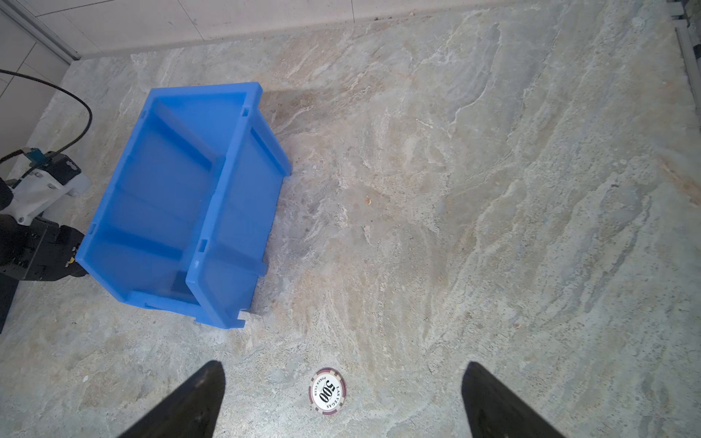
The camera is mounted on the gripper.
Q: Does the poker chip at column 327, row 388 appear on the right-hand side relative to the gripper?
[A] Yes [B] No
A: B
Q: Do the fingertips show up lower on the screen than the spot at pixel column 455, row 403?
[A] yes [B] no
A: B
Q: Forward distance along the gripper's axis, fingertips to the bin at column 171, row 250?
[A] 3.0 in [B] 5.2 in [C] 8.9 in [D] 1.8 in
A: C
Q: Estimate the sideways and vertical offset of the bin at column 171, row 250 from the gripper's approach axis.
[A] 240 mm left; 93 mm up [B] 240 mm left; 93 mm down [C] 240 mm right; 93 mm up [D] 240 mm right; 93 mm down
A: B
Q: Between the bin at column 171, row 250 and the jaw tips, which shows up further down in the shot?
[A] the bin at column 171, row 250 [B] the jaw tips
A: B
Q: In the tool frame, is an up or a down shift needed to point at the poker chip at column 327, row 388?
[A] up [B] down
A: B
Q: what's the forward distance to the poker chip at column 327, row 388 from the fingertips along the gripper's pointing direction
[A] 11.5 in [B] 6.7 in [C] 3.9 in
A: C
